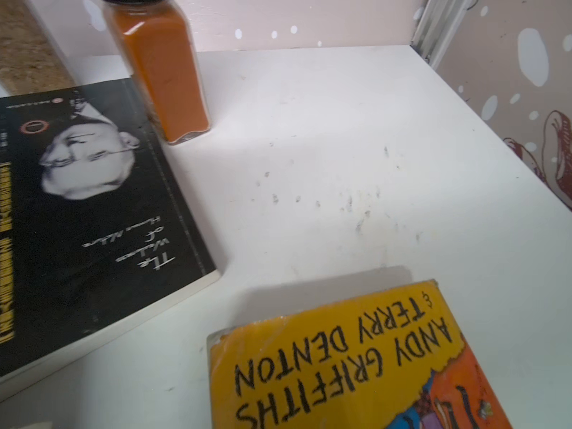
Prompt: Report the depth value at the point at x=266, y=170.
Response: About 0.212 metres.

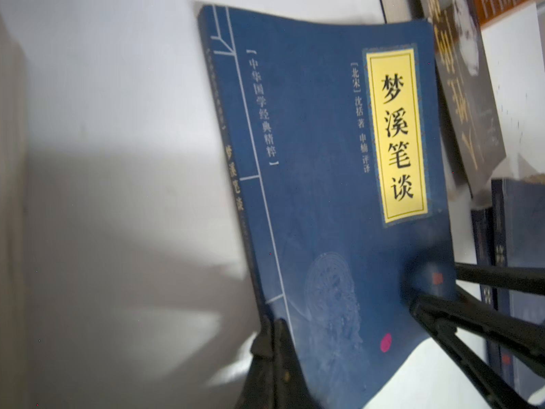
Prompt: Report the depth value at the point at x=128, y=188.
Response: About 0.081 metres.

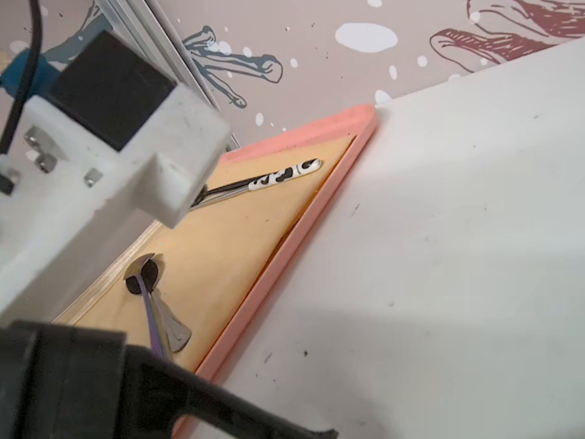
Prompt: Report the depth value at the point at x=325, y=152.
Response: About 0.422 metres.

